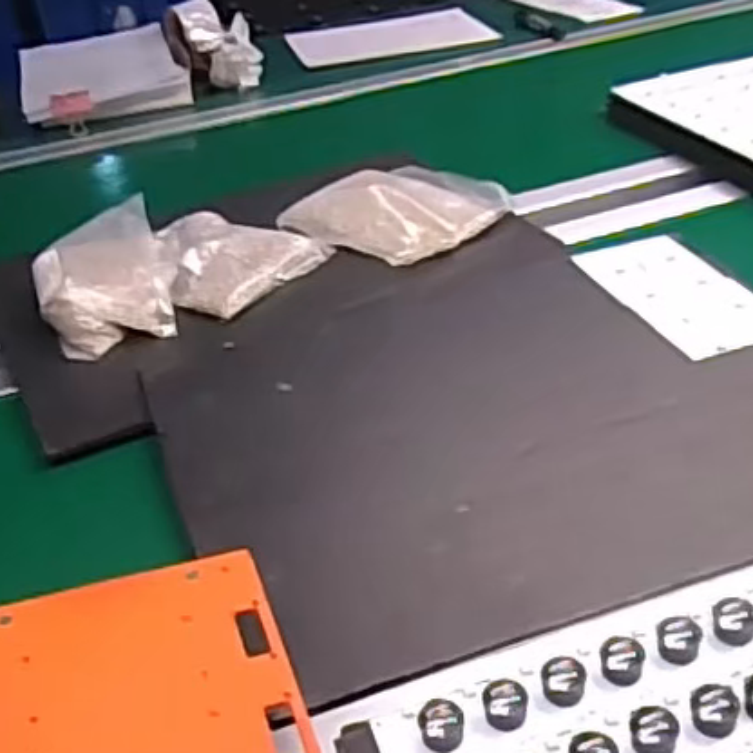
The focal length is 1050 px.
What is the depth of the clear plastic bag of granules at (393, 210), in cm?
99.7
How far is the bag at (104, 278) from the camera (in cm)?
90.2
